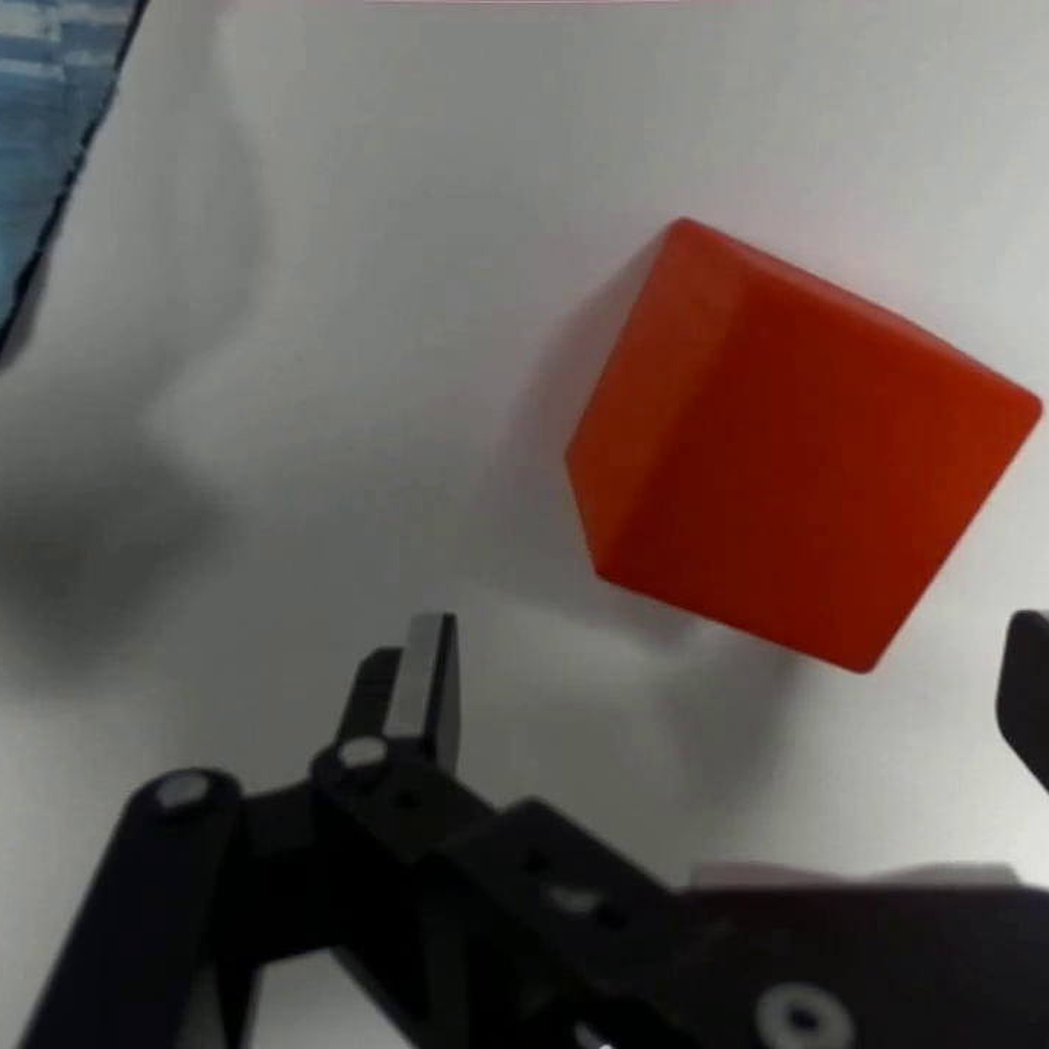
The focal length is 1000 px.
required jaw opening for the red block:
5.1 centimetres
